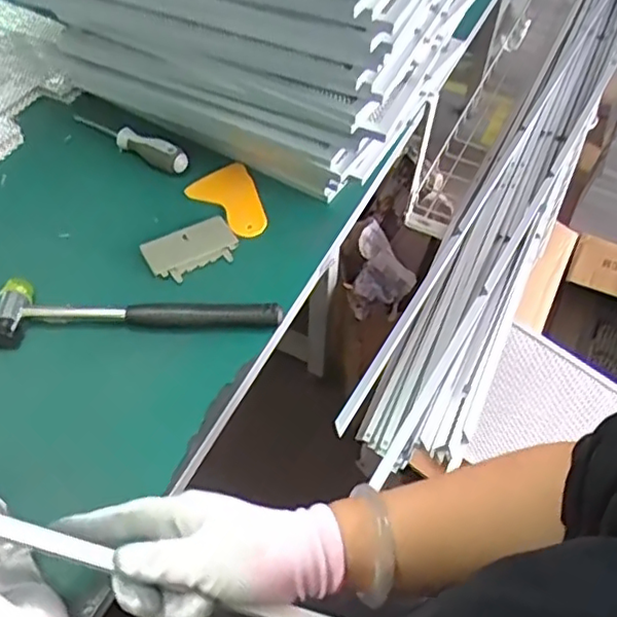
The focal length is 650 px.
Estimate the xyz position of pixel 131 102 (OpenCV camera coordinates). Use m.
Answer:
(-0.188, -0.218, 0.682)

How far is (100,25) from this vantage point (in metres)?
0.597

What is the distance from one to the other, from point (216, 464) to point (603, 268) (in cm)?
84.4

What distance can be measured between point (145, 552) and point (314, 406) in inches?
39.41

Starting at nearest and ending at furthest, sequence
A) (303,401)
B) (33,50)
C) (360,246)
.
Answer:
(33,50), (360,246), (303,401)

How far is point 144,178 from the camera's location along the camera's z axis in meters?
0.670

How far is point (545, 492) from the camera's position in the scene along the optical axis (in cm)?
42.5

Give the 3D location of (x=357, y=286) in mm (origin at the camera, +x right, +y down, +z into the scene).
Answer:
(90, -41, 1188)

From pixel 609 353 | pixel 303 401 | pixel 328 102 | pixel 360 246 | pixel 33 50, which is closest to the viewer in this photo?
pixel 328 102

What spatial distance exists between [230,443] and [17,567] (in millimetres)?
972

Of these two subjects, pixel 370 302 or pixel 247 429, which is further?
pixel 247 429

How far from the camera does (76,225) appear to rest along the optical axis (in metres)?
0.626

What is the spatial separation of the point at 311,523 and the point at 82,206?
402 mm

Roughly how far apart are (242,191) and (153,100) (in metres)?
0.126

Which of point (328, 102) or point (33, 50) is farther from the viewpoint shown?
point (33, 50)

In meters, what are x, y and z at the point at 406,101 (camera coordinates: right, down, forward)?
(0.094, -0.198, 0.615)

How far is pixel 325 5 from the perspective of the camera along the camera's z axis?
1.428 ft

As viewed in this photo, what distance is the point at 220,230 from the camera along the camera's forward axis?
0.637m

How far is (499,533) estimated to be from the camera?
1.383ft

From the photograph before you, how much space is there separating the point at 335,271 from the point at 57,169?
586mm

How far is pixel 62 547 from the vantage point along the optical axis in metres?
0.389

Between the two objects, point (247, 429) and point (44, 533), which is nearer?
point (44, 533)

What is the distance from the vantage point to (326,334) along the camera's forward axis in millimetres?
1279
